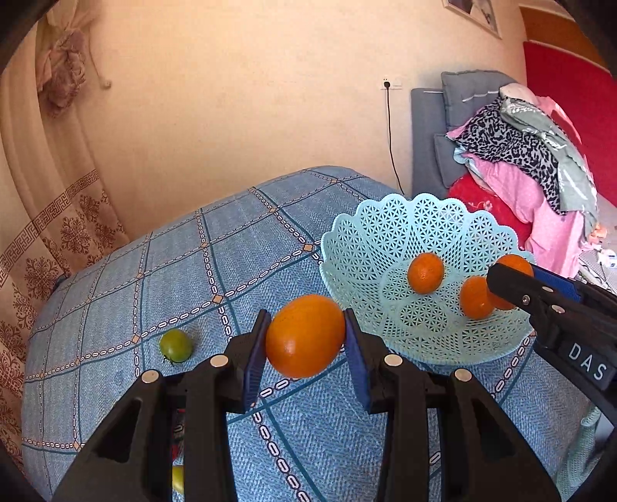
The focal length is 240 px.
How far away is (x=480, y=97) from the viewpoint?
0.944 m

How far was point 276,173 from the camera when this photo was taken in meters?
1.105

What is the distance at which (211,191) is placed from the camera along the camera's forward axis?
101.4 cm

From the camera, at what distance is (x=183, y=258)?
33.4 cm

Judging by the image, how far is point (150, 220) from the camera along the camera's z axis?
3.109ft

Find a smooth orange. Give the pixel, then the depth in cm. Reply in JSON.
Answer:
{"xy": [304, 335], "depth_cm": 9.7}

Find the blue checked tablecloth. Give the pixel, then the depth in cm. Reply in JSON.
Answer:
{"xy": [239, 270], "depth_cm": 29.3}

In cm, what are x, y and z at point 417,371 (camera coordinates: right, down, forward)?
(3.9, 4.1, 6.9)

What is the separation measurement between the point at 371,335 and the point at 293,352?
3.4cm

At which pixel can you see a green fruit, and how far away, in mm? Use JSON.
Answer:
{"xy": [176, 345], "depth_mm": 193}

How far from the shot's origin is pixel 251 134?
948mm

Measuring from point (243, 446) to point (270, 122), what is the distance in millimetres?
1110

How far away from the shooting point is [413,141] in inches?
49.65

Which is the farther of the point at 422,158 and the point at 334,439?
the point at 422,158

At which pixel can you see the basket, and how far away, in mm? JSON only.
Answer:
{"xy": [370, 231], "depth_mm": 261}

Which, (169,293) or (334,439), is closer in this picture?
(334,439)

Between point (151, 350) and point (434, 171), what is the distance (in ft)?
5.064

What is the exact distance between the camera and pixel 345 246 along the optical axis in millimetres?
238

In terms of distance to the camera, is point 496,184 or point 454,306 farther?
point 496,184

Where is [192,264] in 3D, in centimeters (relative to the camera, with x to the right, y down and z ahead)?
(-16.6, 1.3, 31.8)

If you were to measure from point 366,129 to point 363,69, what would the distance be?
0.352 m
